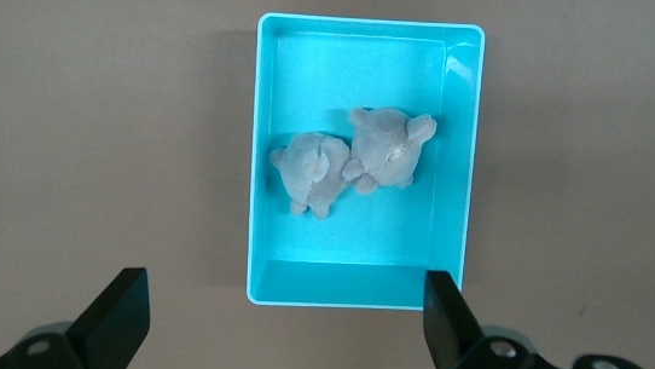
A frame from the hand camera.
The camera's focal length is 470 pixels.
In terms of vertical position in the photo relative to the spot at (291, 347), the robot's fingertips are further up.
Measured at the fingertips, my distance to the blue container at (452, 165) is 0.442 m.
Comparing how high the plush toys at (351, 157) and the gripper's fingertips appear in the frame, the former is higher.
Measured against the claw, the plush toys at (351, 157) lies right.
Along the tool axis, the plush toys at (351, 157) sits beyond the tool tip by 0.397 m.
